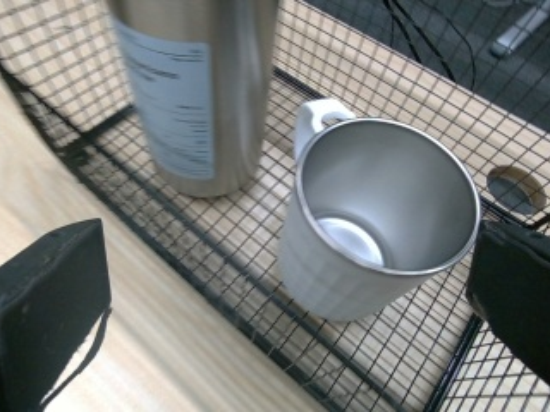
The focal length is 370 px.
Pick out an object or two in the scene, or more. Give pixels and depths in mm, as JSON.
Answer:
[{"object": "mug", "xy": [378, 225], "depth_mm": 268}, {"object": "bottle", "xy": [191, 88], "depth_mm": 185}]

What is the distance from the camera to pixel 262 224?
0.931ft

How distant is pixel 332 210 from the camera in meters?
0.273

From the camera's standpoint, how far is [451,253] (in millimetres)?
191

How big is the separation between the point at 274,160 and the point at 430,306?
0.163 meters

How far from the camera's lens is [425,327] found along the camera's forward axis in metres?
0.261

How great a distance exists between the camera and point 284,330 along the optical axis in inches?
9.75

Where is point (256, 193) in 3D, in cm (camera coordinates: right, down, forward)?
(-1.5, -1.0, 29.9)

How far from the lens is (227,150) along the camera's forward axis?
23.5 cm

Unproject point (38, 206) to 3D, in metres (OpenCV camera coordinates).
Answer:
(-0.179, 0.001, 0.272)

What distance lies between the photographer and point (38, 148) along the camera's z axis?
0.297 m

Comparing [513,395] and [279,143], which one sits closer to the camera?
[513,395]

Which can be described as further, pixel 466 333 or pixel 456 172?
pixel 466 333

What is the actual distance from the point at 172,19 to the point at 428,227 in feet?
0.588

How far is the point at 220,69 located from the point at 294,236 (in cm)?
8.9

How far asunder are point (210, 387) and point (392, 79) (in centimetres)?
33.0

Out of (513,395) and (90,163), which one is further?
(90,163)

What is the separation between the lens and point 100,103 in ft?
1.073
